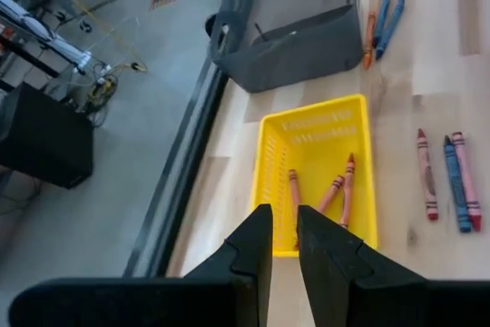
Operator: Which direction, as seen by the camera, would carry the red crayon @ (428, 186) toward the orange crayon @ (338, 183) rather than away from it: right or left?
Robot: Left.
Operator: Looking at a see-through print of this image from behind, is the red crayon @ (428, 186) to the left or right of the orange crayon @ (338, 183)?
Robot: Left.
